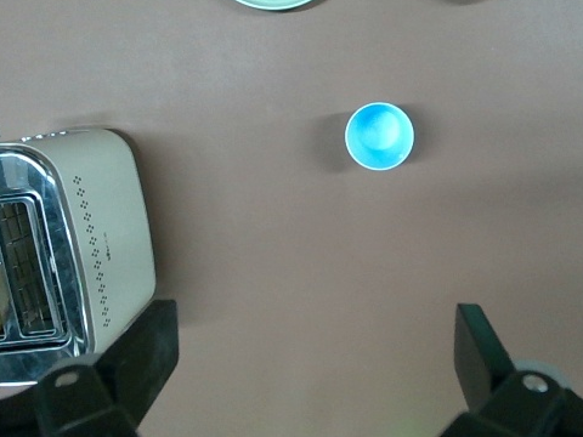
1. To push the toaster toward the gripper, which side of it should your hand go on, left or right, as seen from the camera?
Left.
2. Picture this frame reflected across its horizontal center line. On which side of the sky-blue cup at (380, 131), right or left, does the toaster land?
Left.
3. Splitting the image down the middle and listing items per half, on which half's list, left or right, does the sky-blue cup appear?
Right.
